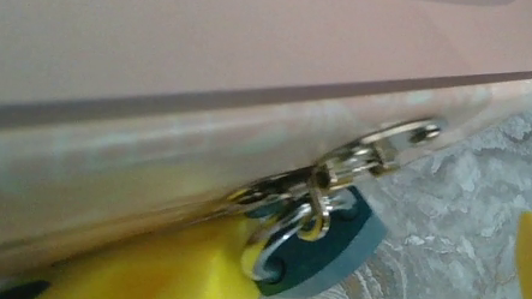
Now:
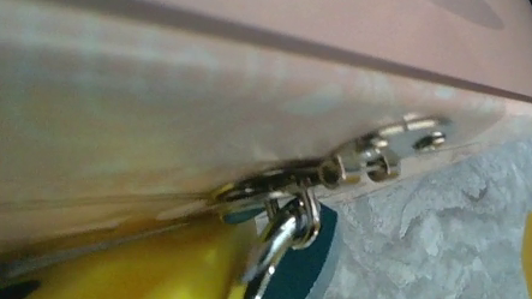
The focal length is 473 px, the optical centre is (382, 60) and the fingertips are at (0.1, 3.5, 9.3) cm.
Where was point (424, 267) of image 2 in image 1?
[458, 201]
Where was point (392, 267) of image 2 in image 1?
[422, 199]
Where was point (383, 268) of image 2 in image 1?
[413, 199]
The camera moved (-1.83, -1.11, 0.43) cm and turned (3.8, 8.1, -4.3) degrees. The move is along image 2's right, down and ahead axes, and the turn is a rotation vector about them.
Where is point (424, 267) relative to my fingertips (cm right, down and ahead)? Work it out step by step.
Same point in image 1: (458, 201)
Lens distortion: small
Without the rotation = (458, 201) rotated by (-3.8, -8.1, 4.3) degrees = (379, 237)
Disparity in x = 379 - 424 = -45 px
Pixels from centre = 379 - 382 = -3 px
Depth = (focal length * move right - pixels from centre * move ahead) / disparity = (473 * (-1.83) - (-3) * 0.43) / (-45) = (-865.59 - (-1.29)) / (-45) = -864.3 / (-45) = 19.2 cm
Right of the camera = (x - centre x) * depth / focal length = (424 - 382) * 19.2 / 473 = 1.7 cm
Down from the camera = (y - centre y) * depth / focal length = (267 - 60) * 19.2 / 473 = 8.4 cm
From the fingertips = (right, down, depth) - fingertips = (1.7, 8.4, 19.2) - (0.1, 3.5, 9.3) = (1.6, 4.9, 9.9) cm
Between the fingers? no
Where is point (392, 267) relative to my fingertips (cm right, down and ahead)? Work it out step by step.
Same point in image 1: (422, 199)
Lens distortion: small
Without the rotation = (422, 199) rotated by (-3.8, -8.1, 4.3) degrees = (343, 234)
Disparity in x = 343 - 392 = -49 px
Pixels from centre = 343 - 382 = -39 px
Depth = (focal length * move right - pixels from centre * move ahead) / disparity = (473 * (-1.83) - (-39) * 0.43) / (-49) = (-865.59 - (-16.77)) / (-49) = -848.82 / (-49) = 17.3 cm
Right of the camera = (x - centre x) * depth / focal length = (392 - 382) * 17.3 / 473 = 0.4 cm
Down from the camera = (y - centre y) * depth / focal length = (267 - 60) * 17.3 / 473 = 7.6 cm
From the fingertips = (right, down, depth) - fingertips = (0.4, 7.6, 17.3) - (0.1, 3.5, 9.3) = (0.3, 4.1, 8.0) cm
Between the fingers? no
